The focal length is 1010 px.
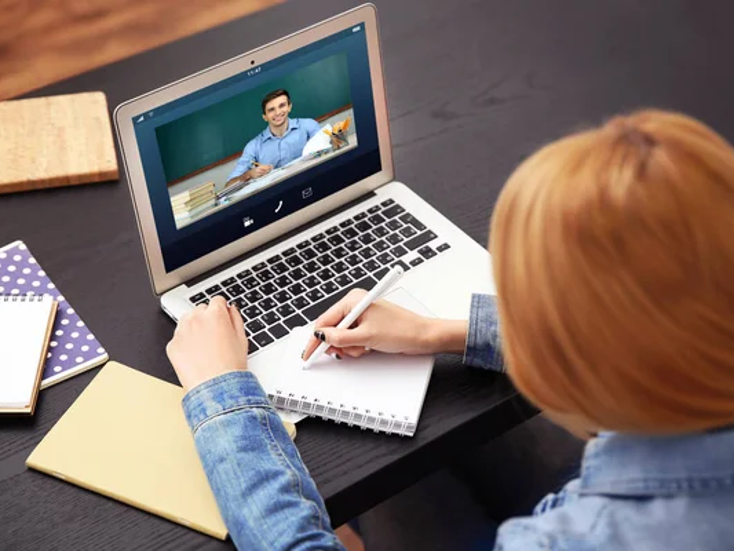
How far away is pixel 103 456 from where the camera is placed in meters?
1.01

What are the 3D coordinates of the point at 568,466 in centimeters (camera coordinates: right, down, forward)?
(25, 23, 123)

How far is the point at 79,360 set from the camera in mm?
1118

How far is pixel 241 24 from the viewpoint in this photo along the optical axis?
1568mm

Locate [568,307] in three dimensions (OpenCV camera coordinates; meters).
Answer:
(0.14, 0.02, 0.72)

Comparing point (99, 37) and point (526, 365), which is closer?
point (526, 365)

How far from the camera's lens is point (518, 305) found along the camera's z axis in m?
0.75

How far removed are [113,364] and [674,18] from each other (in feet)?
3.37

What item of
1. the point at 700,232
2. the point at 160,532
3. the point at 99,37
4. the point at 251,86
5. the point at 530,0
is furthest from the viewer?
the point at 99,37

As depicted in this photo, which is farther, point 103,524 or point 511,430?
point 511,430

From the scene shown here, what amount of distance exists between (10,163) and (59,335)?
327 millimetres

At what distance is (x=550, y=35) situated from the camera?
157 cm

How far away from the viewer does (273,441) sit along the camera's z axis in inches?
39.2

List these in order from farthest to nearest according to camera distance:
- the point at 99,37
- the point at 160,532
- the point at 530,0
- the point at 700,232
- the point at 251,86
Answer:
the point at 99,37, the point at 530,0, the point at 251,86, the point at 160,532, the point at 700,232

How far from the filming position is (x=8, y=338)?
3.67ft

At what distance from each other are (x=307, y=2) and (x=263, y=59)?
497mm

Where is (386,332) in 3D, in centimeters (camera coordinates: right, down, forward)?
(2, 6, 108)

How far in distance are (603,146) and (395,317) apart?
16.7 inches

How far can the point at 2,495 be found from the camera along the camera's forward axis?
1002 mm

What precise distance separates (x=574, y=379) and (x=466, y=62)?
0.88m

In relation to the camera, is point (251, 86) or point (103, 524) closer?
point (103, 524)

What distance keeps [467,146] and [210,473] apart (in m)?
0.64

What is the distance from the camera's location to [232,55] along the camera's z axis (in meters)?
1.51
